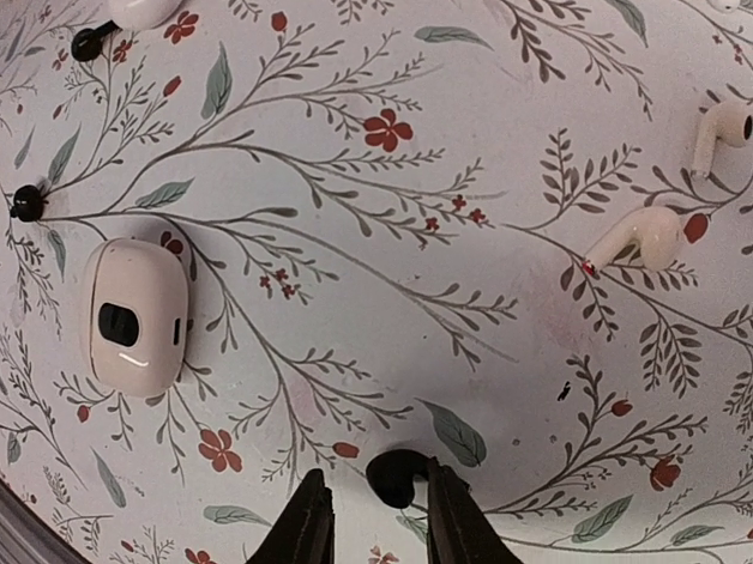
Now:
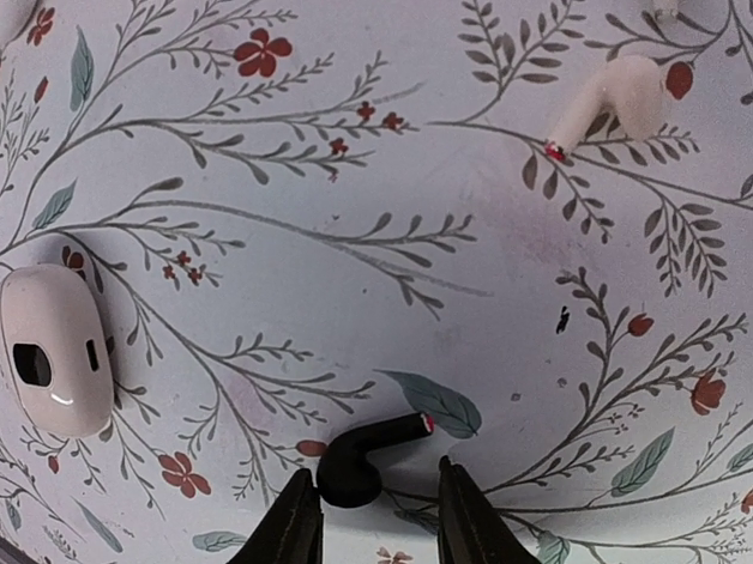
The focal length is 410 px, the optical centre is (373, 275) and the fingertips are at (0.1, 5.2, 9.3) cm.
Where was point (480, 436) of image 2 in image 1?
[481, 467]
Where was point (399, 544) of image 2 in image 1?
[392, 545]
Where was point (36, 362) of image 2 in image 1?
[122, 323]
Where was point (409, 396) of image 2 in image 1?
[436, 424]
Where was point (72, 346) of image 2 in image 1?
[164, 320]
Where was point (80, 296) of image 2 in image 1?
[179, 279]
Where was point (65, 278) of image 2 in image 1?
[170, 261]
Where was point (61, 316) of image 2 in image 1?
[162, 293]
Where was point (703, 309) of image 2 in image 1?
[673, 406]
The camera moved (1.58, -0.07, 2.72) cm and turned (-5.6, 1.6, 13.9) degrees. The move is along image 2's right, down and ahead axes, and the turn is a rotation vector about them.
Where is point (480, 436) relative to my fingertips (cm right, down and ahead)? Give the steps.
Match in image 1: (481, 467)
Lens distortion: too large to triangulate
Depth by eye ≈ 9.1 cm
Right of the camera ≈ 2.6 cm
Down from the camera ≈ 3.9 cm
From the fingertips = (right, down, depth) - fingertips = (2.6, 3.9, 9.1) - (0.1, 5.2, 9.3) = (2.5, -1.3, -0.2) cm
If I closed now, would that point be between the fingertips? maybe
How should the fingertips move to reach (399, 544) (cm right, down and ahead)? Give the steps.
Match in image 1: (392, 545)
Lens distortion: large, but it has little effect on this depth
Corrected for the turn = (392, 545) rotated by (5.6, -1.6, -13.9) degrees = (436, 480)
Parallax in y = 480 - 544 = -64 px
Pixels from centre = 480 - 275 = 205 px
Depth = (focal length × move down - pixels from centre × move ahead) / parallax = (410 × (-0.07) - 205 × 2.72) / (-64) = (-28.7 - 557.6) / (-64) = -586.3 / (-64) = 9.2 cm
Right of the camera ≈ 0.7 cm
Down from the camera ≈ 7.1 cm
From the fingertips = (right, down, depth) - fingertips = (0.7, 7.1, 9.2) - (0.1, 5.2, 9.3) = (0.6, 1.9, -0.1) cm
If I closed now, would that point be between the fingertips? maybe
